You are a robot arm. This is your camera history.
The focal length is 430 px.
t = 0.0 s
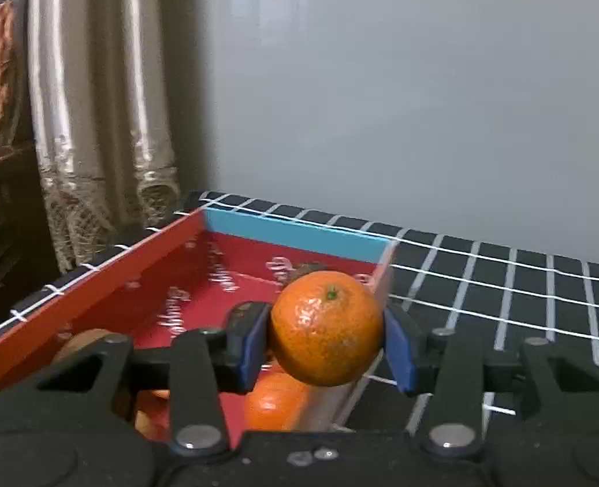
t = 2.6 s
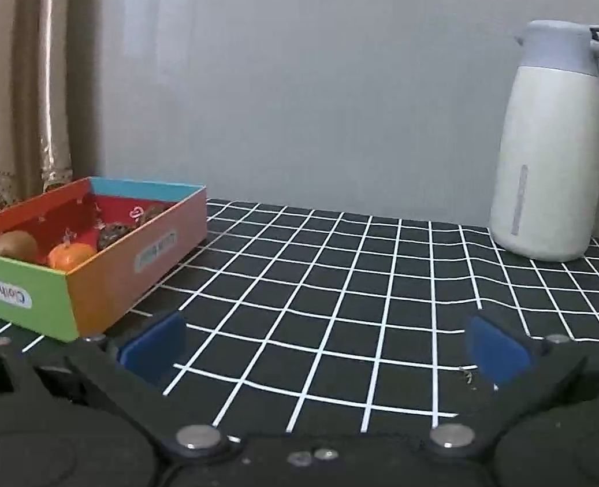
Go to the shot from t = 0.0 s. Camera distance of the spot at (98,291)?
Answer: 262 mm
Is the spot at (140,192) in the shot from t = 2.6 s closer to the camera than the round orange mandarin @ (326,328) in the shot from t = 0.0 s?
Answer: No
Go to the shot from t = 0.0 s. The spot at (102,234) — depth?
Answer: 567 mm
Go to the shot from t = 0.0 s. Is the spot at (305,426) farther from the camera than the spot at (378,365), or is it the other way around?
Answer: The spot at (378,365)
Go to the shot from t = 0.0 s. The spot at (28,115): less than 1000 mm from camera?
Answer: Yes
